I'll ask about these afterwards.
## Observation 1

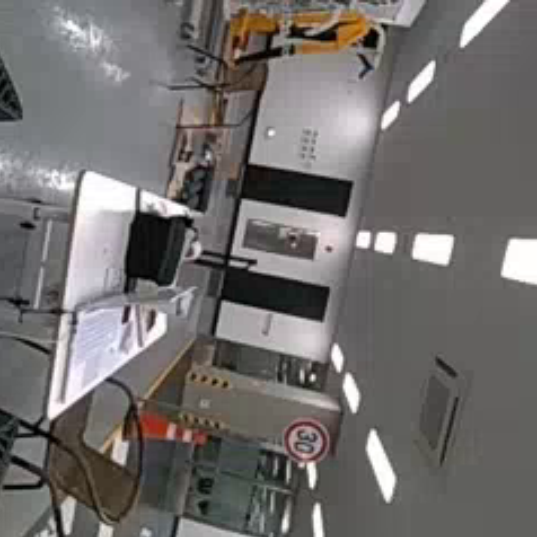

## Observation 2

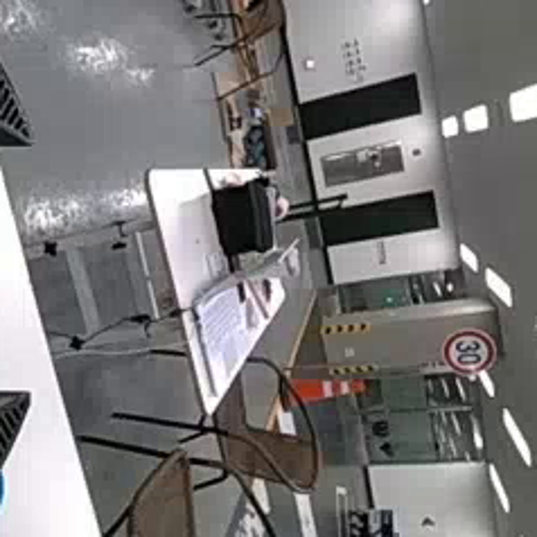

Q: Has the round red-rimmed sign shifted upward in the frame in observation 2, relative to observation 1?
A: yes
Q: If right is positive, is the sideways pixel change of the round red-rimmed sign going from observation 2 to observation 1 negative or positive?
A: negative
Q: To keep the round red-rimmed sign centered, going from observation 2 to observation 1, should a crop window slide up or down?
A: down
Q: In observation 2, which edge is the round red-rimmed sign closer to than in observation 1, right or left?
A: right
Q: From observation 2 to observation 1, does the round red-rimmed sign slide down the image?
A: yes
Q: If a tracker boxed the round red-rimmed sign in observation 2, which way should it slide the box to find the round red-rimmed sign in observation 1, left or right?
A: left
